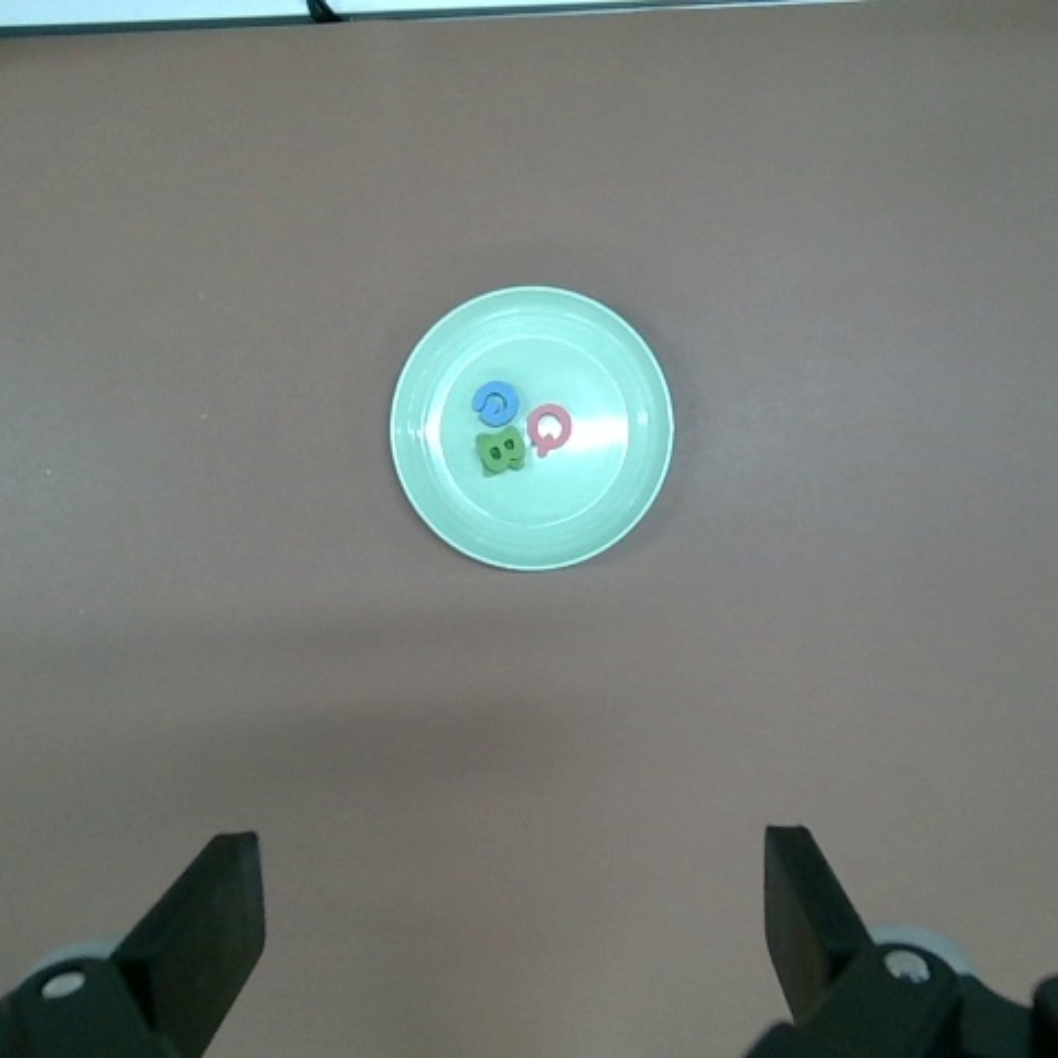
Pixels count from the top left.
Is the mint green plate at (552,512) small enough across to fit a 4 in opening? no
